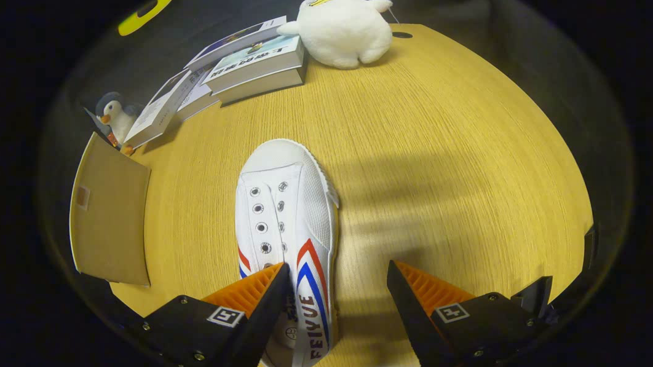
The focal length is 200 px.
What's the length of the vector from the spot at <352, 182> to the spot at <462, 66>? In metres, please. 0.315
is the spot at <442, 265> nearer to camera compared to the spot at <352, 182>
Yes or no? Yes.
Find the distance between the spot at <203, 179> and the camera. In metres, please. 0.253
